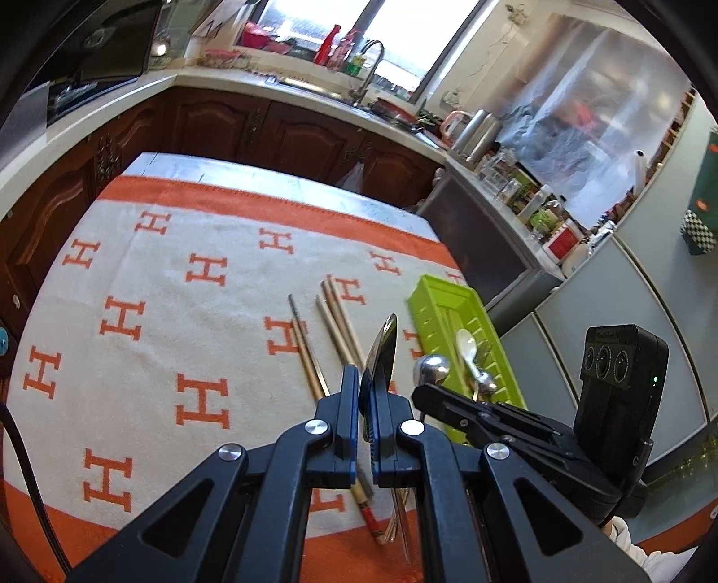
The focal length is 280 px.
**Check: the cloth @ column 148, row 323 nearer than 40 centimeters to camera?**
Yes

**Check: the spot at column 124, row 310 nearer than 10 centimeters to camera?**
No

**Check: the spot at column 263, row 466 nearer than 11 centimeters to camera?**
Yes

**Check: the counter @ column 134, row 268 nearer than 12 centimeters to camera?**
No

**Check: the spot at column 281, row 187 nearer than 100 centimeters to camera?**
Yes

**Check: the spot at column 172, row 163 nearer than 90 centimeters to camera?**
Yes

